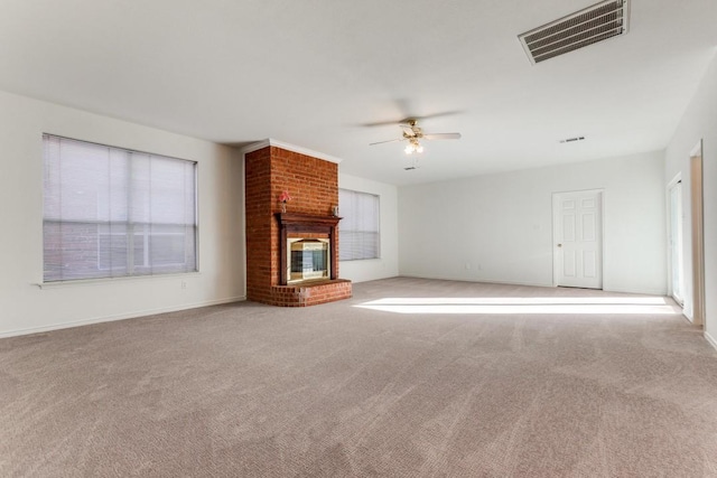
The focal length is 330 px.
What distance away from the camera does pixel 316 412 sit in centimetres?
190

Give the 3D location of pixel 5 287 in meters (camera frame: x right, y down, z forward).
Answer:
(-3.65, 0.50, 3.42)

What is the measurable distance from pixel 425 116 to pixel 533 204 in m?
4.14

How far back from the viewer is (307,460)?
1.48m

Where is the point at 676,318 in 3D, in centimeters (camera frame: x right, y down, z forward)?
(385, 96, 402)

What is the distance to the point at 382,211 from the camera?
342 inches

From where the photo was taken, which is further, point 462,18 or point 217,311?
point 217,311

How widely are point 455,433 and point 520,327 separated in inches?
95.1

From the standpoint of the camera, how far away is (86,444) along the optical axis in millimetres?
1622

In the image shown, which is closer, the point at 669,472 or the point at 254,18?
the point at 669,472

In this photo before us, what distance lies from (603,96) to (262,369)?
4.38m

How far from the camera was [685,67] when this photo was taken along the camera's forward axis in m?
3.02

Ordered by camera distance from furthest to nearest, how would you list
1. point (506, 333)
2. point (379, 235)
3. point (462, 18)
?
point (379, 235), point (506, 333), point (462, 18)

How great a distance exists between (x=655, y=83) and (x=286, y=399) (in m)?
4.46

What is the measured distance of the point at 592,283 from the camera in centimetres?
641

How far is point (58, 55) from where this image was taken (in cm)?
276

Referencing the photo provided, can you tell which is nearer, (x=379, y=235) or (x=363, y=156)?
(x=363, y=156)

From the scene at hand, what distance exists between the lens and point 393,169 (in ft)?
23.3

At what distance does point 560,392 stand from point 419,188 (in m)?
7.04

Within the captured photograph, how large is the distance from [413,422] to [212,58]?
3.14 metres

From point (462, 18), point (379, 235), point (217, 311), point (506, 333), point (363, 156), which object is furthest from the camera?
point (379, 235)

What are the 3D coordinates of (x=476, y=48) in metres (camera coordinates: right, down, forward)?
(0.96, -1.54, 2.68)

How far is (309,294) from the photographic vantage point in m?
5.04
